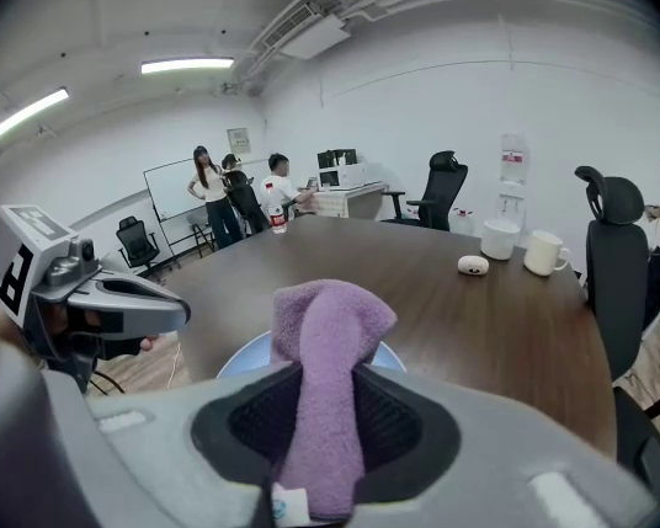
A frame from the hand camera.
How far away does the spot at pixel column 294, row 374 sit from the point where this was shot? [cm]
The camera is separated from the spot at pixel column 294, row 374 by 8.8 centimetres.
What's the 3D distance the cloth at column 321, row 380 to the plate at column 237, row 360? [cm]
A straight line from the cloth at column 321, row 380 to the plate at column 237, row 360 would be 21.3 centimetres long.
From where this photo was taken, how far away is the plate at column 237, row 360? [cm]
The plate at column 237, row 360 is at a depth of 23.5 centimetres.
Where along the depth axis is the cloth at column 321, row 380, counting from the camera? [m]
The cloth at column 321, row 380 sits 0.087 metres from the camera.
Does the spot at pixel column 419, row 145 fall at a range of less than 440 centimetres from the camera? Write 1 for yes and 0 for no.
1
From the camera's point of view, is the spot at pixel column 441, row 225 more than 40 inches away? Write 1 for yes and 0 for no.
1
